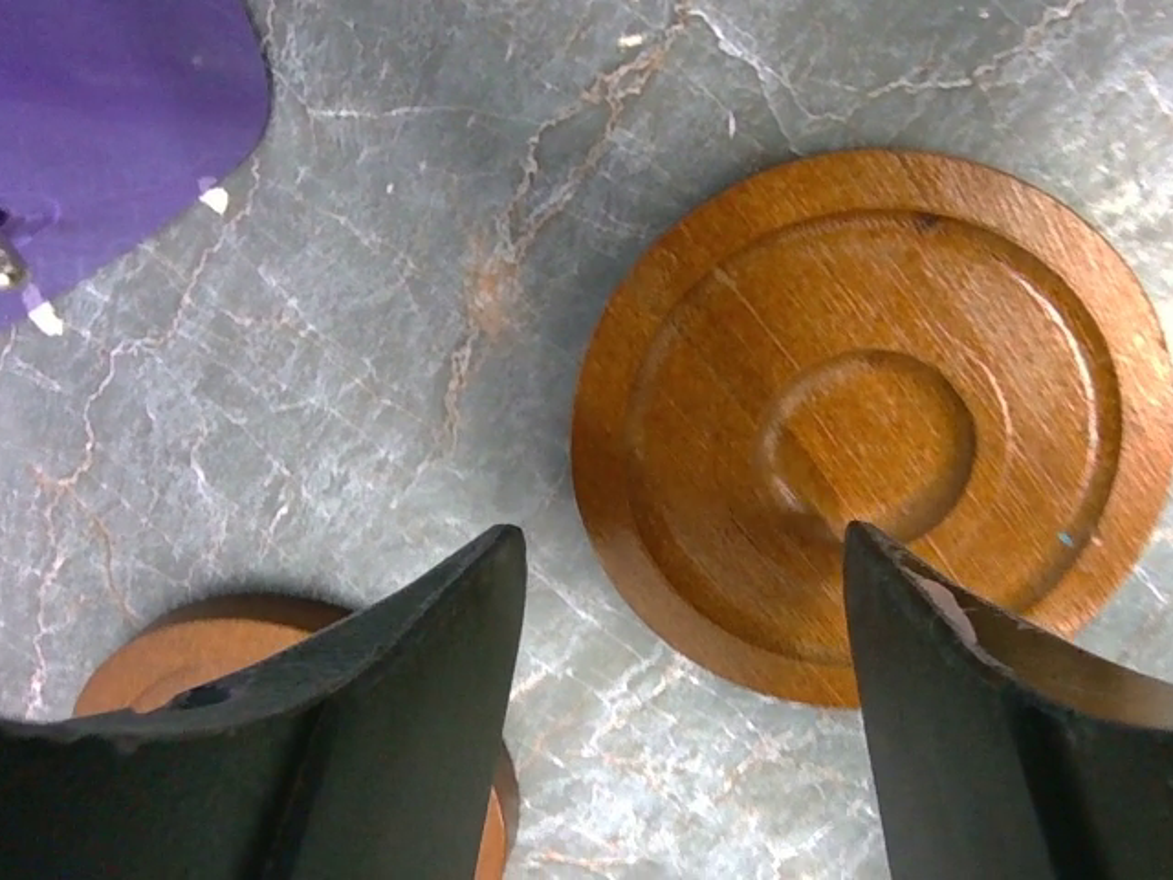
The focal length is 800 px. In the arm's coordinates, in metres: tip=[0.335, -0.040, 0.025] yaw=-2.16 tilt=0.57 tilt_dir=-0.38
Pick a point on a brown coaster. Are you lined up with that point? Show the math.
Brown coaster: pixel (880, 358)
Where the gripper would land: (685, 525)
Gap right in the image ≈ 0.036 m
Gap up in the image ≈ 0.034 m
Image right, in the arm's axes = (cos(yaw), sin(yaw)) = (cos(-2.16), sin(-2.16)) = (-0.556, -0.831)
Image up, in the arm's axes = (-sin(yaw), cos(yaw)) = (0.831, -0.556)
Move = gap right × image right + gap up × image up = 0.036 × (-0.556, -0.831) + 0.034 × (0.831, -0.556) = (0.008, -0.049) m
New position = tip + move = (0.335, -0.040) + (0.008, -0.049) = (0.343, -0.089) m
Distance to move = √(0.008² + (-0.049)²) = 0.050 m
Lined up (within 0.02 m)? 0.050 ≥ 0.02, so no
